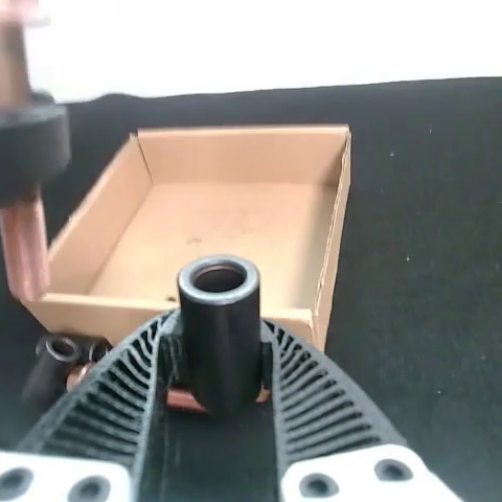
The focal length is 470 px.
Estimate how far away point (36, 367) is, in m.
0.233
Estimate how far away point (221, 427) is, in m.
0.213
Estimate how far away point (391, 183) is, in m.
0.310
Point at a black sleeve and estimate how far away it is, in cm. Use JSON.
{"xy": [218, 333], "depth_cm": 10.8}
